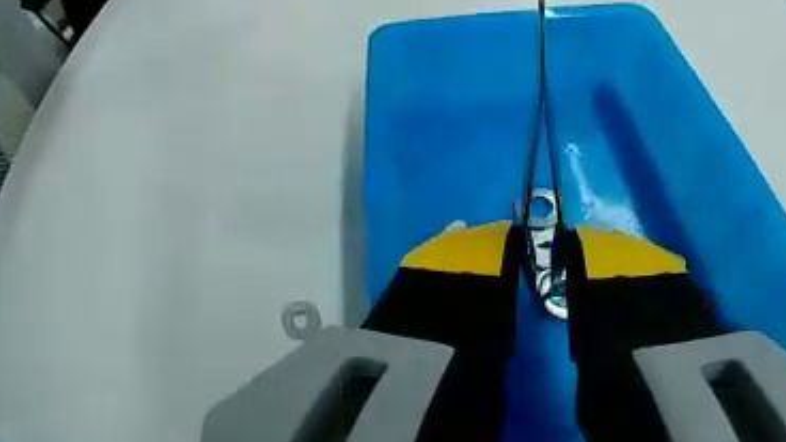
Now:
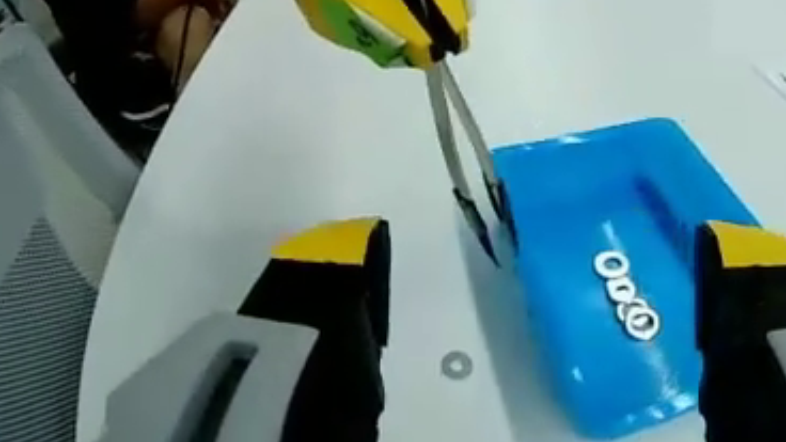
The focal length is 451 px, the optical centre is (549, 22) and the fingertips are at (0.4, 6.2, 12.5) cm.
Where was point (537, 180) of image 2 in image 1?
[472, 59]
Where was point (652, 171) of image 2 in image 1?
[615, 70]
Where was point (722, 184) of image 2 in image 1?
[704, 94]
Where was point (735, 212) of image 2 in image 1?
[716, 130]
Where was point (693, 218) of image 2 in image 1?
[659, 141]
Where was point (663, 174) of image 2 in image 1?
[628, 74]
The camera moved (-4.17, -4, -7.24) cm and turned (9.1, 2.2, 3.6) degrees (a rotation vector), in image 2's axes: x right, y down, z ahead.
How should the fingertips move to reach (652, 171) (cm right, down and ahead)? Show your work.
In image 1: (615, 70)
Lens distortion: too large to triangulate
Depth by eye ≈ 28.1 cm
Right of the camera ≈ 6.8 cm
Down from the camera ≈ 9.9 cm
From the fingertips = (right, down, depth) - fingertips = (6.8, 9.9, 28.1) - (0.4, 6.2, 12.5) = (6.4, 3.7, 15.6) cm
Between the fingers? no
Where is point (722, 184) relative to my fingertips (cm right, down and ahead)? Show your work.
In image 1: (704, 94)
Lens distortion: too large to triangulate
Depth by eye ≈ 22.3 cm
Right of the camera ≈ 9.5 cm
Down from the camera ≈ 8.9 cm
From the fingertips = (right, down, depth) - fingertips = (9.5, 8.9, 22.3) - (0.4, 6.2, 12.5) = (9.1, 2.7, 9.8) cm
Between the fingers? no
